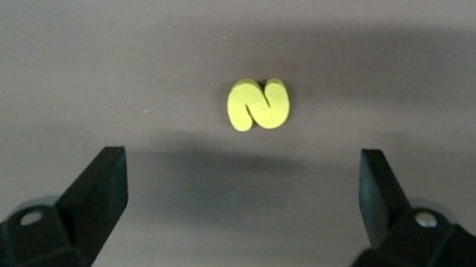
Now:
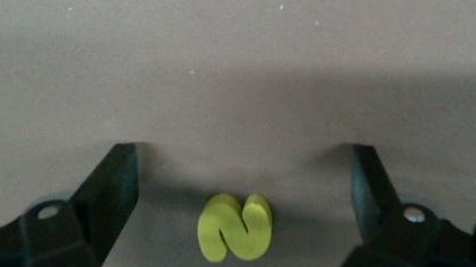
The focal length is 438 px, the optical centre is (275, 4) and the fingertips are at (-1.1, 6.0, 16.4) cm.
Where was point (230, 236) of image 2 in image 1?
[255, 110]
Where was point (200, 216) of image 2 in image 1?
[229, 95]
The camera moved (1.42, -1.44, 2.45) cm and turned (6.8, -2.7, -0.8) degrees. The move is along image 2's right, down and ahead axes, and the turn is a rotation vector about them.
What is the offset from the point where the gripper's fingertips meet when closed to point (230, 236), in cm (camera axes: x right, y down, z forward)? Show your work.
Match in image 1: (255, 110)
Lens distortion: small
Without the rotation = (255, 110) rotated by (-6.8, 2.7, 0.8) degrees = (273, 167)
Shift in y = 167 - 236 = -69 px
Pixels from centre = 167 - 4 = 163 px
Depth = (focal length * move down - pixels from centre * move ahead) / shift = (438 * (-1.44) - 163 * 2.45) / (-69) = (-630.72 - 399.35) / (-69) = -1030.07 / (-69) = 14.9 cm
Right of the camera = (x - centre x) * depth / focal length = (230 - 275) * 14.9 / 438 = -1.5 cm
Down from the camera = (y - centre y) * depth / focal length = (236 - 4) * 14.9 / 438 = 7.9 cm
Offset = (right, down, depth) - fingertips = (-1.5, 7.9, 14.9) - (-1.1, 6.0, 16.4) = (-0.4, 1.9, -1.5) cm
Between the fingers? no
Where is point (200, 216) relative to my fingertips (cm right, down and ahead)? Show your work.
Match in image 1: (229, 95)
Lens distortion: small
Without the rotation = (229, 95) rotated by (-6.8, 2.7, 0.8) degrees = (247, 150)
Shift in y = 150 - 216 = -66 px
Pixels from centre = 150 - 4 = 146 px
Depth = (focal length * move down - pixels from centre * move ahead) / shift = (438 * (-1.44) - 146 * 2.45) / (-66) = (-630.72 - 357.7) / (-66) = -988.42 / (-66) = 15.0 cm
Right of the camera = (x - centre x) * depth / focal length = (200 - 275) * 15.0 / 438 = -2.6 cm
Down from the camera = (y - centre y) * depth / focal length = (216 - 4) * 15.0 / 438 = 7.3 cm
Offset = (right, down, depth) - fingertips = (-2.6, 7.3, 15.0) - (-1.1, 6.0, 16.4) = (-1.5, 1.3, -1.4) cm
Between the fingers? maybe
